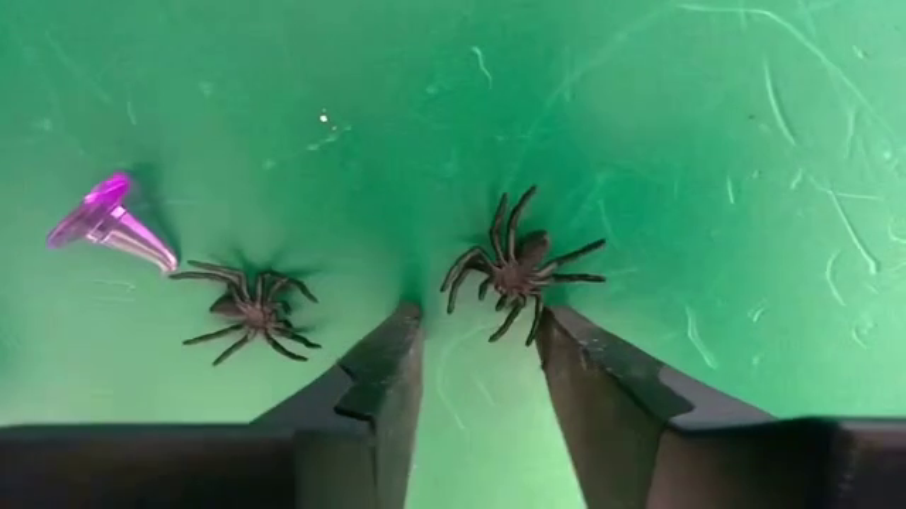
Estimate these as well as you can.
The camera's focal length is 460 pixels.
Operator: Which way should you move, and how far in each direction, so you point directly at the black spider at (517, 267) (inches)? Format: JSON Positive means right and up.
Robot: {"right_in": 0.1, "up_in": 0.7}
